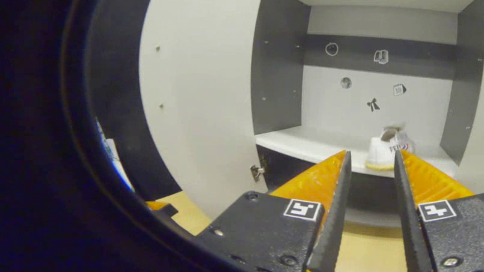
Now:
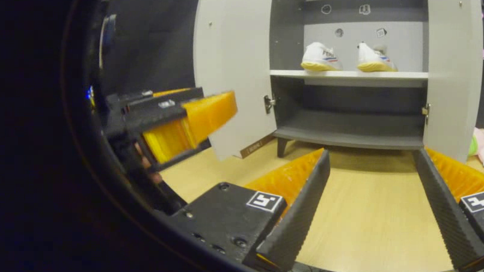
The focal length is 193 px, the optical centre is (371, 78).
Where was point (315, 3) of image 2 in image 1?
[319, 38]
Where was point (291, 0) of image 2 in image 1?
[287, 33]
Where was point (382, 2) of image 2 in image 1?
[404, 49]
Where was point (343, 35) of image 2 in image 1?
[350, 86]
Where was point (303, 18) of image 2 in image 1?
[302, 56]
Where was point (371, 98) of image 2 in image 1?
hidden
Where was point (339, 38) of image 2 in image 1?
[345, 89]
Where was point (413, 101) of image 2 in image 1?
hidden
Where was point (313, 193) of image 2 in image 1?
on the gripper
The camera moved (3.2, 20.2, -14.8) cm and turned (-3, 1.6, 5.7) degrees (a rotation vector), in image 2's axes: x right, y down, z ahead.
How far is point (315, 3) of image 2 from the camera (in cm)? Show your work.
In image 1: (319, 38)
Lens distortion: too large to triangulate
Depth by eye ≈ 75.2 cm
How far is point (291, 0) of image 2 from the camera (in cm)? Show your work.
In image 1: (287, 33)
Lens distortion: too large to triangulate
Depth by eye ≈ 63.4 cm
